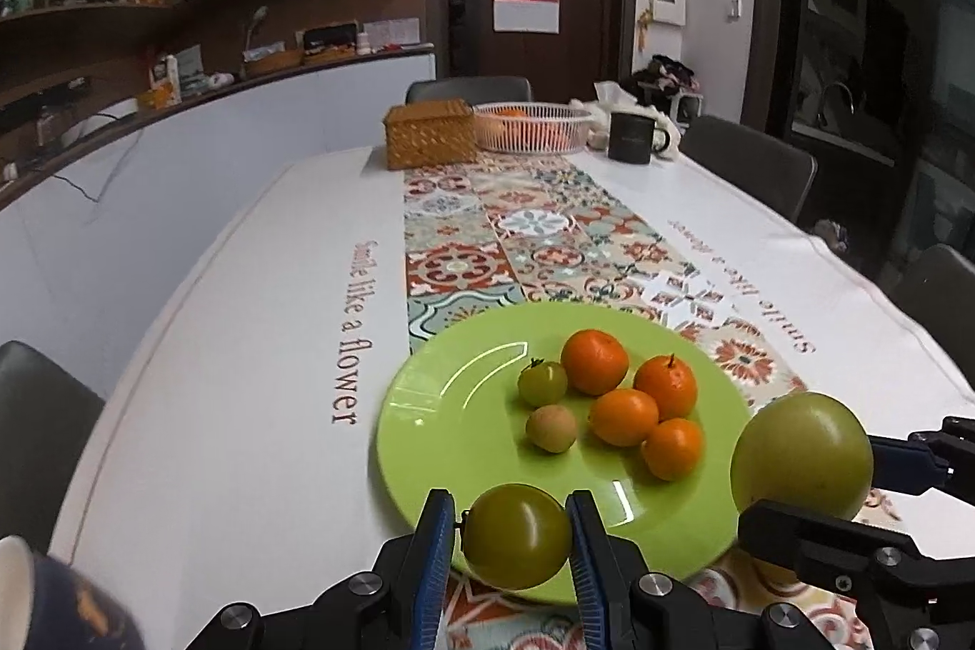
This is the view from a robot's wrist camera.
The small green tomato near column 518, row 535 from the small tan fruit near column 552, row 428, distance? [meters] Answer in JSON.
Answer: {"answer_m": 0.132}
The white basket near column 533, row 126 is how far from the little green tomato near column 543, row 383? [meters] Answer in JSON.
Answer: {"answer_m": 0.646}
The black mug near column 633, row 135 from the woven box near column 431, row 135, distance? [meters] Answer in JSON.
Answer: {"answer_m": 0.365}
